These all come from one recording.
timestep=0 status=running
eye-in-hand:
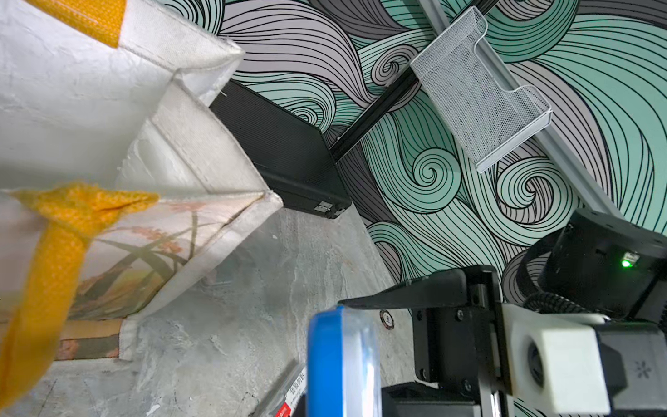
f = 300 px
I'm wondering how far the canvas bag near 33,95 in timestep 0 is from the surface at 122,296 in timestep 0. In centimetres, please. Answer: roughly 11.7 centimetres
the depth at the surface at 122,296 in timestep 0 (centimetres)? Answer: I'd say 20.2 centimetres.
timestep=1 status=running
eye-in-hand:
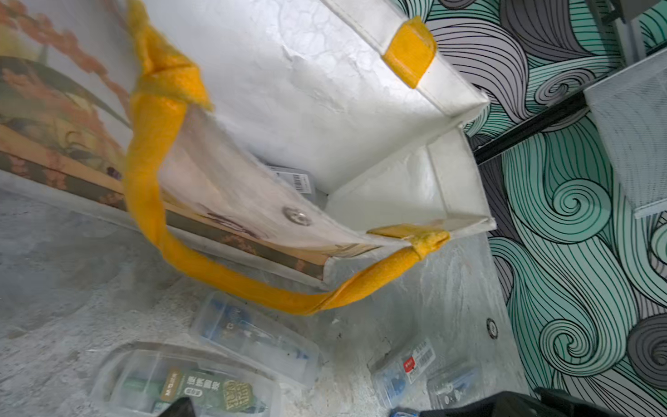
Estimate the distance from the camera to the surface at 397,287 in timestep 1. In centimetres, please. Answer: That's 46.3 centimetres.
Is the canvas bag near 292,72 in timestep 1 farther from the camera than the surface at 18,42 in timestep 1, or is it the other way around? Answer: Looks like the canvas bag near 292,72 in timestep 1.
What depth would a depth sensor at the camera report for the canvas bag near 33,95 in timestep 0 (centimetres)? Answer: Close to 17.7 centimetres.
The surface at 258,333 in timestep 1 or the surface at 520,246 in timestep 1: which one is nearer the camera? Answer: Going with the surface at 258,333 in timestep 1.
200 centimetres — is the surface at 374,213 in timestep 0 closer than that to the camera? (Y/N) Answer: Y
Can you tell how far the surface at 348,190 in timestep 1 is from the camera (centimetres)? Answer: Its depth is about 34.5 centimetres.
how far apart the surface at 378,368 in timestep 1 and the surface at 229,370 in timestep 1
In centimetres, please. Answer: Best guess: 20.1 centimetres.
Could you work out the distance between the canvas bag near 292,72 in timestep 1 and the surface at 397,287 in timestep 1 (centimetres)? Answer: The distance is about 33.0 centimetres.
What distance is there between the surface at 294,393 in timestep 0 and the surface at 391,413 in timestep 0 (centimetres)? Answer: I get 30.0 centimetres.
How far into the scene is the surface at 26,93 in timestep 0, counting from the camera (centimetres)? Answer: The depth is 17.6 centimetres.
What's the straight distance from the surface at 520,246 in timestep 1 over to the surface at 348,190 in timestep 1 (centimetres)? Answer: Looks like 62.7 centimetres.
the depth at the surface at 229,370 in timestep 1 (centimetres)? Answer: About 25.9 centimetres from the camera.
